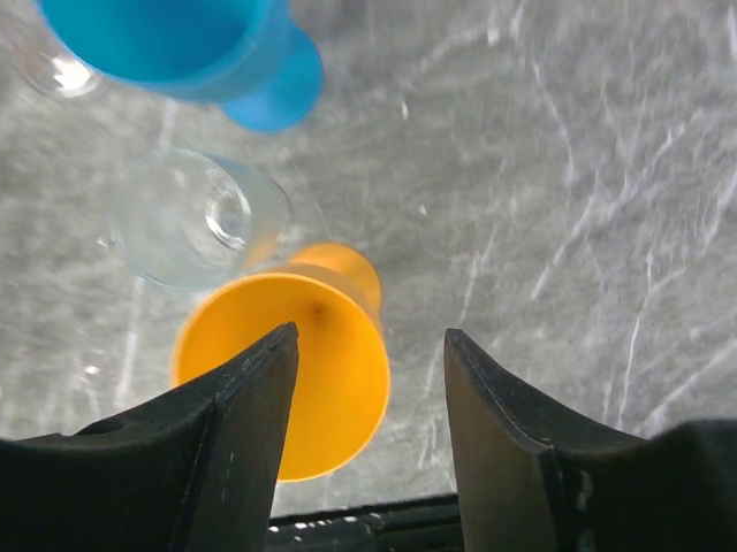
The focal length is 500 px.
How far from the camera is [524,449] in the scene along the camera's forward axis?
2.34 inches

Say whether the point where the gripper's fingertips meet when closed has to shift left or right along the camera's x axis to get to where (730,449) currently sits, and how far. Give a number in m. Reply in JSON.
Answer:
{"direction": "right", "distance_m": 0.024}

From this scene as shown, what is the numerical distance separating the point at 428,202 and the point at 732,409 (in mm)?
269

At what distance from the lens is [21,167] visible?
351 millimetres

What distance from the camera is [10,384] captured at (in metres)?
0.38

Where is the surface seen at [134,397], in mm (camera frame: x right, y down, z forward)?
(-172, 89, 373)

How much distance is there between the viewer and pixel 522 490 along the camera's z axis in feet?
0.20

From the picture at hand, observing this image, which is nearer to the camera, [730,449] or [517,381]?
[730,449]

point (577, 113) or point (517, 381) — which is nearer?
point (517, 381)

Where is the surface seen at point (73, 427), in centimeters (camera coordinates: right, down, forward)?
(-22.0, 11.3, 37.8)

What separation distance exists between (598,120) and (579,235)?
0.255 ft

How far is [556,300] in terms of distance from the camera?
347 mm

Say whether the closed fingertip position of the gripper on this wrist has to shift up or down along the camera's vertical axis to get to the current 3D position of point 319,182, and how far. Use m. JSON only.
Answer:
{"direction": "up", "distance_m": 0.082}

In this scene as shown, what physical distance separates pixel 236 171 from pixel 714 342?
0.36m

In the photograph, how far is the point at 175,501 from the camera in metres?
0.07

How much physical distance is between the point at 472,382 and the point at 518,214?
0.26 meters

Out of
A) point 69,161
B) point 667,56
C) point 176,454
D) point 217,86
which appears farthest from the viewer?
point 69,161

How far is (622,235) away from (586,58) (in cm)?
12.1

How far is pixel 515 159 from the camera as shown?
335 millimetres

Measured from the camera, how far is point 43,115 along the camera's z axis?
346mm

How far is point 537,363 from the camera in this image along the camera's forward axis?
354mm

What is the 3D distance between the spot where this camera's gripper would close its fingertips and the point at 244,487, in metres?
0.06

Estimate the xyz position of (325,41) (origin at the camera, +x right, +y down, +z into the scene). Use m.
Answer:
(-0.028, -0.155, 0.330)

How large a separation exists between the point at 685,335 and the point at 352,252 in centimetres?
24.4

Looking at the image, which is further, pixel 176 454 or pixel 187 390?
pixel 187 390

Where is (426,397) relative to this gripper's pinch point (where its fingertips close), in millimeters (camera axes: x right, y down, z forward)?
(43, 70, 213)

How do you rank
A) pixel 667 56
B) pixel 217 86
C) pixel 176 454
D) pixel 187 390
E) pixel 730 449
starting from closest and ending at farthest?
pixel 730 449 < pixel 176 454 < pixel 187 390 < pixel 217 86 < pixel 667 56
